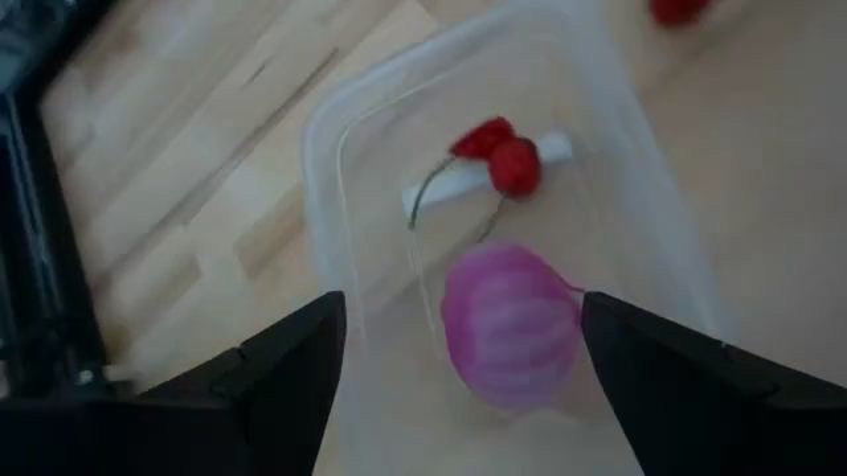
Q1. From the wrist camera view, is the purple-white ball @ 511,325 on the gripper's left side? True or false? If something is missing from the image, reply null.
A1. False.

